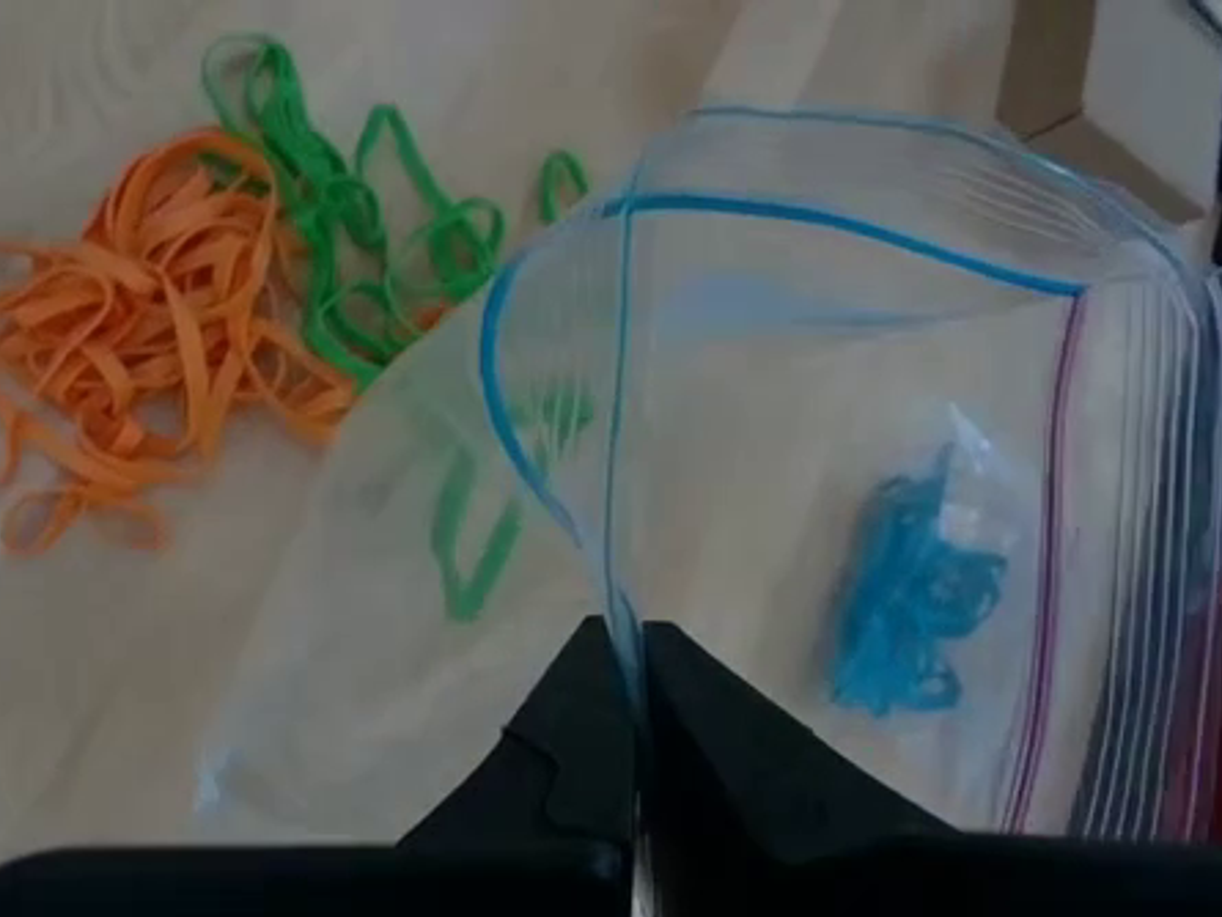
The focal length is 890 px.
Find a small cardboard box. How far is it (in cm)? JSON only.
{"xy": [1110, 97], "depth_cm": 43.4}
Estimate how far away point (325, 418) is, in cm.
28.9
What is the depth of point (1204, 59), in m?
0.474
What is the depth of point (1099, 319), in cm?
49.5
